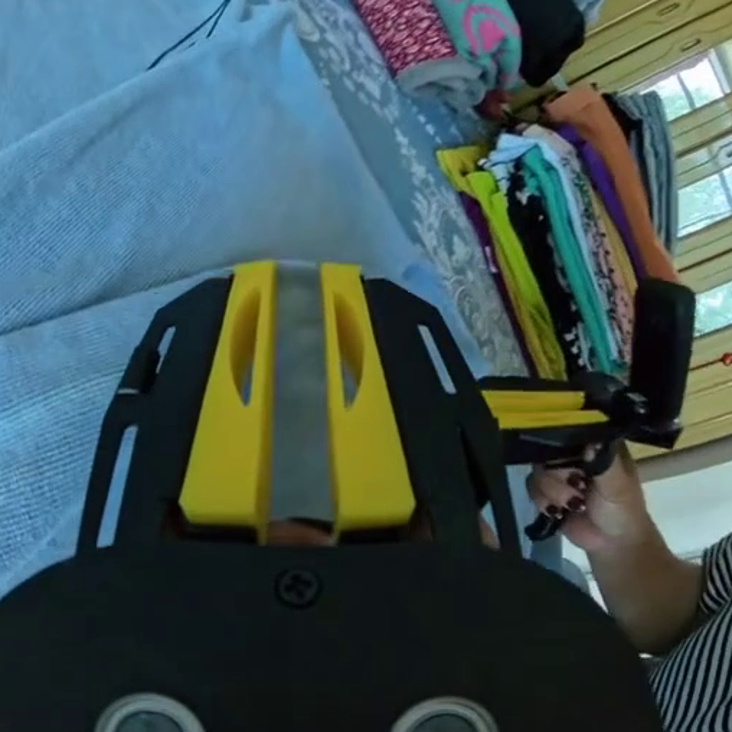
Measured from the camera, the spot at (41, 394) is 6 in away.
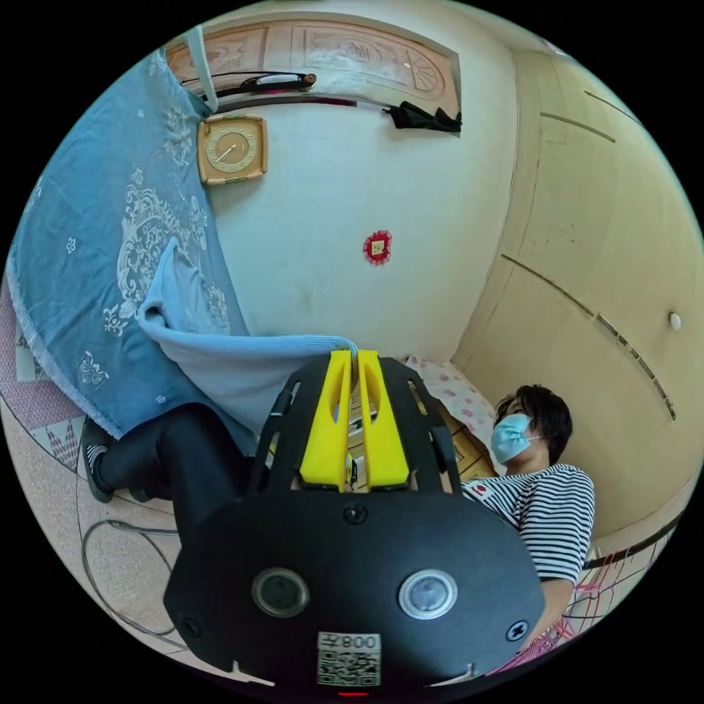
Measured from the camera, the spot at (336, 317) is 95 in away.
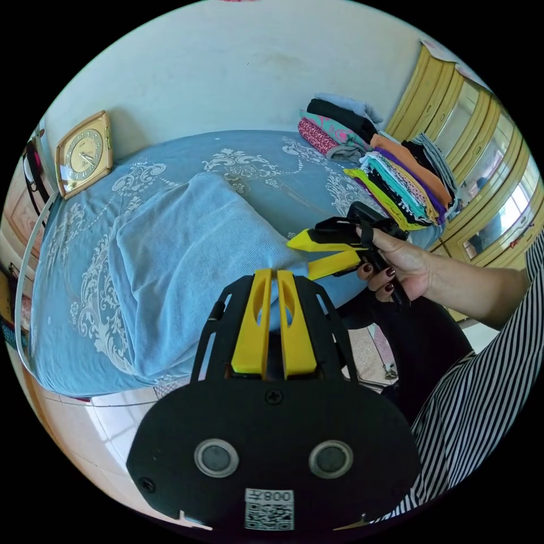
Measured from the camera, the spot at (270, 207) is 22 in away.
